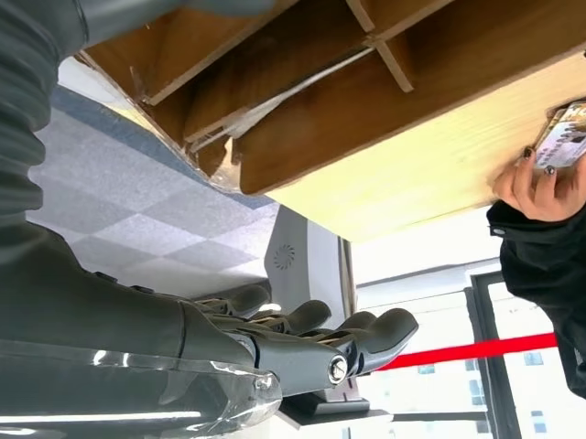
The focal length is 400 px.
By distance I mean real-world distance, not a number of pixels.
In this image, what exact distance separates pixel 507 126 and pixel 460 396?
3.90 meters

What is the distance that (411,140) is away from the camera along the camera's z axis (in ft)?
1.31

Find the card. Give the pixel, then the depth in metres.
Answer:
(579, 127), 0.358 metres

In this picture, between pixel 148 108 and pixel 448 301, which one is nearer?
pixel 148 108

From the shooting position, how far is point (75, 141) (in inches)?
68.39

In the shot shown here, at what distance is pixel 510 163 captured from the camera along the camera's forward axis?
439 millimetres

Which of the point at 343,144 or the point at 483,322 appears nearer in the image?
the point at 343,144

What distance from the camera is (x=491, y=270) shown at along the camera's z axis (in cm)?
357.0

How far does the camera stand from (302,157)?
0.18 m

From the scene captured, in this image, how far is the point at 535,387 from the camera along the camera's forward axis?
3159 mm

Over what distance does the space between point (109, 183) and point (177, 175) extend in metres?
0.38

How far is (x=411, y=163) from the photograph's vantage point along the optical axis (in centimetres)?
43.9

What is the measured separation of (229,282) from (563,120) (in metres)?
3.75

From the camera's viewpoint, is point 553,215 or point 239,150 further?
point 553,215

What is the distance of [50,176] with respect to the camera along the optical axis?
79.04 inches

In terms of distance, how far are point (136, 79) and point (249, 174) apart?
0.222ft

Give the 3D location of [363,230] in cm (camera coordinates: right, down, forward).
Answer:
(11.0, 1.6, 60.5)

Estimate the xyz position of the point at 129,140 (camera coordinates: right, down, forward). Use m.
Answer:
(-0.707, -0.344, 1.740)
